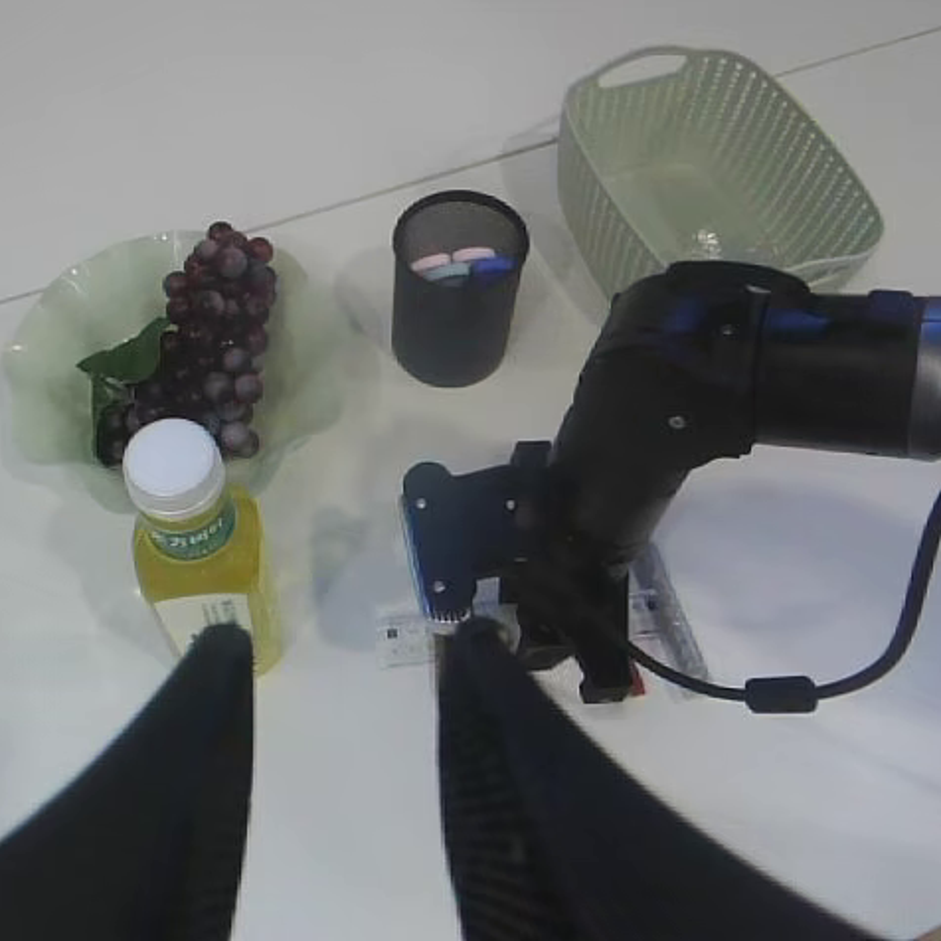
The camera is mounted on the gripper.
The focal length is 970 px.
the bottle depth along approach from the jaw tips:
28 centimeters
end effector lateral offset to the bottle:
Left 7 centimeters
